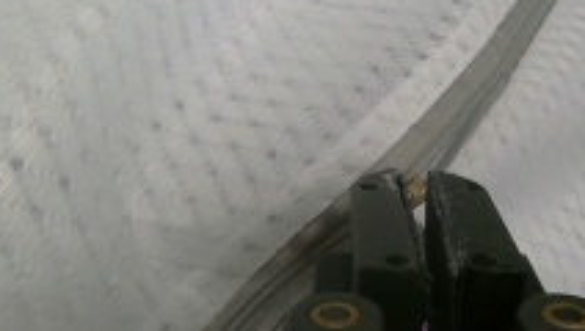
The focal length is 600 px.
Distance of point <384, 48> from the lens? From the viewpoint of this photo, point <384, 48> is 140mm away.
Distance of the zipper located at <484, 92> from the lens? From the viewpoint of this photo, the zipper located at <484, 92> is 152mm away.
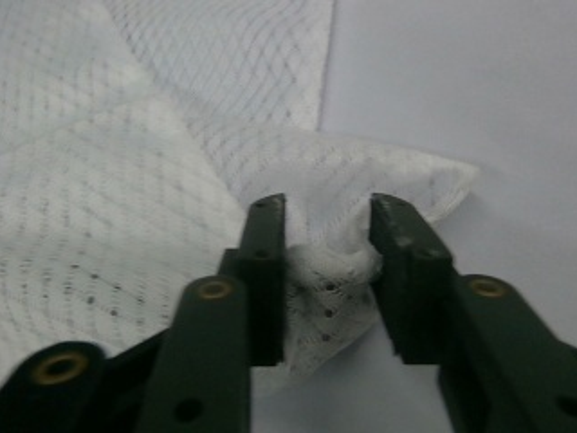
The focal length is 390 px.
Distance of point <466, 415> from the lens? From the viewpoint of this photo, point <466, 415> is 61mm away.
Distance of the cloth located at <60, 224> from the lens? From the viewpoint of this photo, the cloth located at <60, 224> is 131mm away.
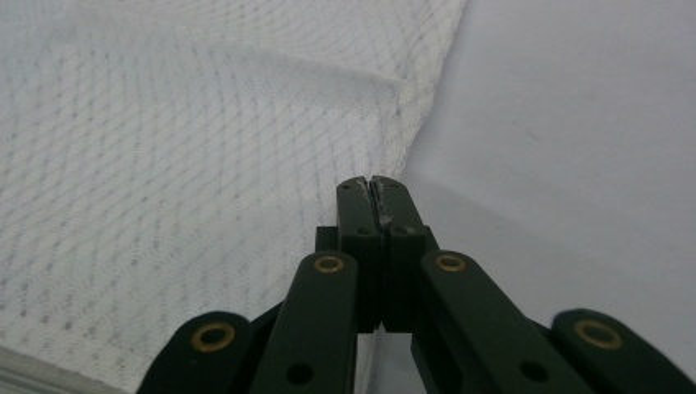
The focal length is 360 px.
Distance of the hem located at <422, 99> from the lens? From the viewpoint of this photo, the hem located at <422, 99> is 128mm away.
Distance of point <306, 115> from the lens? From the viewpoint of this photo, point <306, 115> is 128mm away.
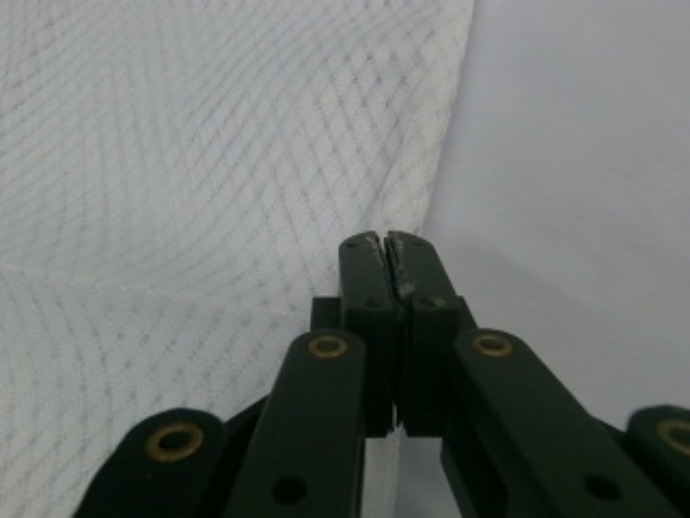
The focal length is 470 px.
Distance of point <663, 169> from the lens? From the viewpoint of this photo, point <663, 169> is 118mm away.
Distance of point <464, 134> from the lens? From the viewpoint of this photo, point <464, 134> is 131mm away.
